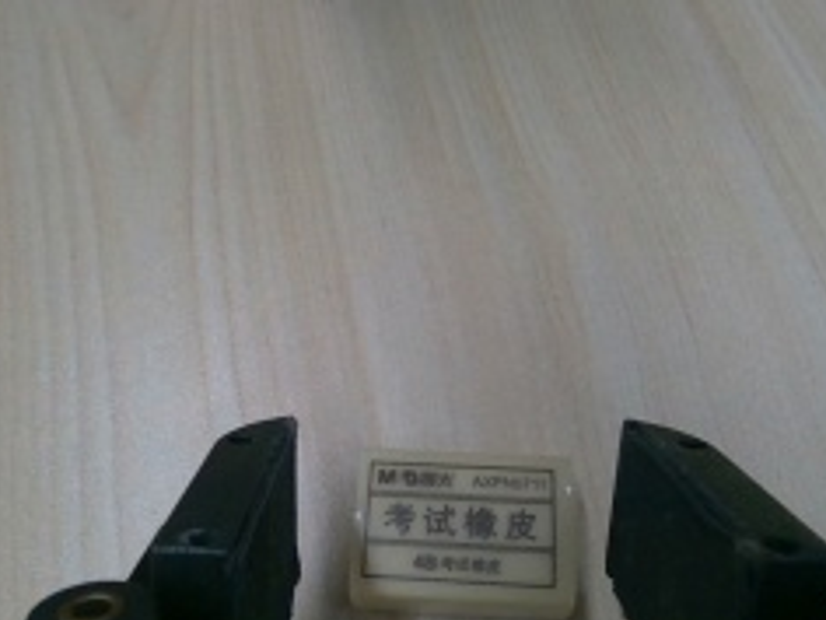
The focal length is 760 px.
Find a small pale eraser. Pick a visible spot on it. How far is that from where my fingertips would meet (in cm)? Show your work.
Where the fingertips would meet: at (440, 464), depth ~ 11.2 cm
Small pale eraser: at (467, 516), depth ~ 11.0 cm
Ahead = object depth - fingertip depth = 11.0 - 11.2 = -0.2 cm
Right of the fingertips ~ 0.4 cm
Down from the fingertips ~ 0.7 cm
Straight-line distance = sqrt(ahead**2 + right**2 + down**2) = sqrt((-0.2)**2 + 0.4**2 + 0.7**2) = 0.8 cm
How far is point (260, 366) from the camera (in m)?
0.14
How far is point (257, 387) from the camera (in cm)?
13.5
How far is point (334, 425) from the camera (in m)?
0.13
